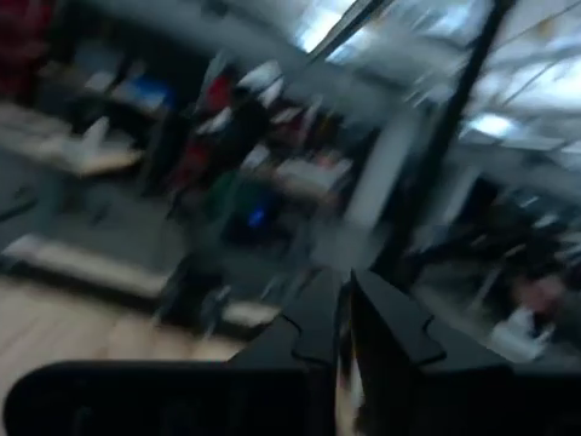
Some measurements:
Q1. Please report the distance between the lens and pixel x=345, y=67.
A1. Approx. 4.56 m

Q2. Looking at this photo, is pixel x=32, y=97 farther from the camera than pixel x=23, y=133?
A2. Yep

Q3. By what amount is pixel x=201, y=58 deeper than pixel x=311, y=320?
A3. Approx. 4.41 m

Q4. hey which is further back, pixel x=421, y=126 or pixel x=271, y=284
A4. Pixel x=421, y=126

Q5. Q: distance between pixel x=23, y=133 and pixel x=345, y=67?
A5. Approx. 3.42 m

